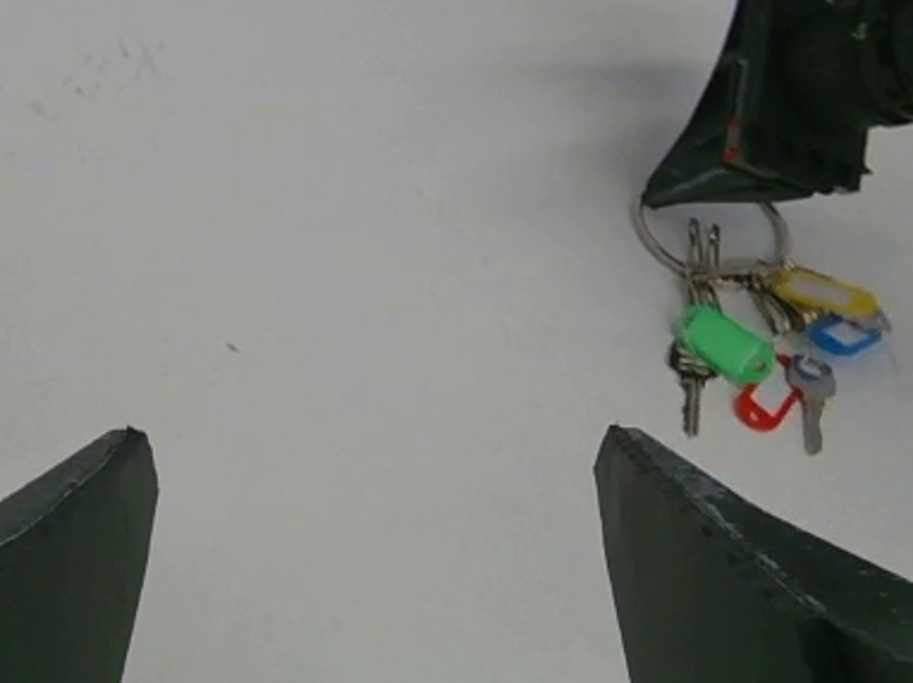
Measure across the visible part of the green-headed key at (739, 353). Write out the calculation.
Real span ≈ 4.9 cm
Edge pixels: (683, 321), (772, 372)
Apparent span = √((772 − 683)² + (372 − 321)²) = 103 px
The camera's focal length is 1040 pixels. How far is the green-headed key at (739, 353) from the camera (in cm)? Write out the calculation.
Distance from the camera = focal length × real span / apparent span = 1040 × 4.9 / 103 = 49.5 cm
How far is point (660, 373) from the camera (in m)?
0.492
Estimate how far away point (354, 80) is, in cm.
58.4
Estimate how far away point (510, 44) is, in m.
0.618
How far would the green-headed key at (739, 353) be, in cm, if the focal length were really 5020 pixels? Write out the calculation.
Distance from the camera = focal length × real span / apparent span = 5020 × 4.9 / 103 = 238.8 cm
